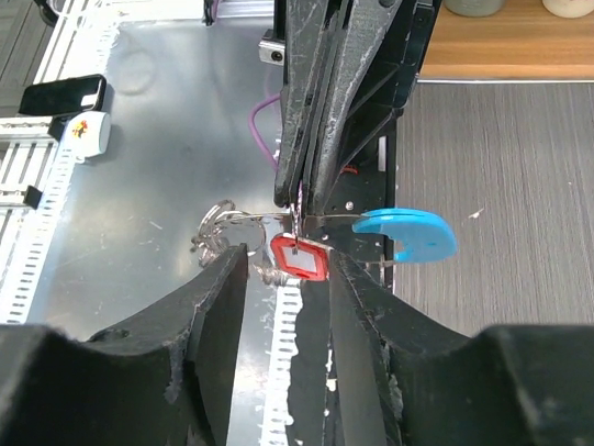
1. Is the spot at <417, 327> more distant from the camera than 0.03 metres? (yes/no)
yes
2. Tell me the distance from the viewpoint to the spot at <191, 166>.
61.7 centimetres
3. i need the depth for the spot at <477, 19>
63.3 centimetres
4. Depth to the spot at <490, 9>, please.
61.8 centimetres
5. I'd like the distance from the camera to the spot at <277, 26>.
20.6 centimetres
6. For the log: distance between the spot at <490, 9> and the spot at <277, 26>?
55.1 centimetres
